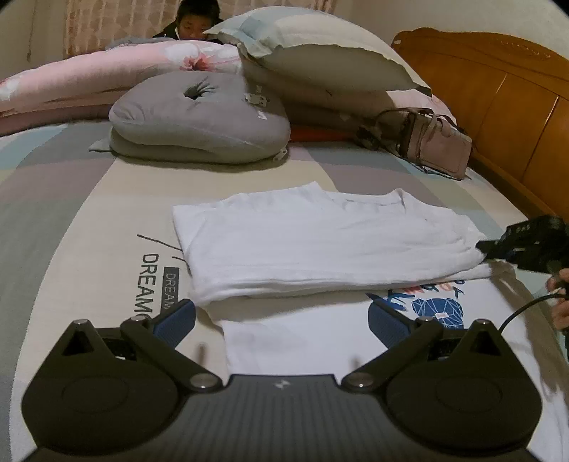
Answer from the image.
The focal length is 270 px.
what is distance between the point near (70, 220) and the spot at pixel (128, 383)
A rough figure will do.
~271mm
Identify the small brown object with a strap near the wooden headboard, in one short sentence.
It looks like a small brown bag with a strap.
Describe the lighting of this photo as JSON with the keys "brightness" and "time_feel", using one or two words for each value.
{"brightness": "bright", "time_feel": "daytime"}
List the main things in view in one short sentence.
A bed with a white garment, a stack of pillows and bedding, a small brown bag, a person in the background, and black gripper parts are in view.
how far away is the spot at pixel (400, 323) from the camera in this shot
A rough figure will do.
~102mm
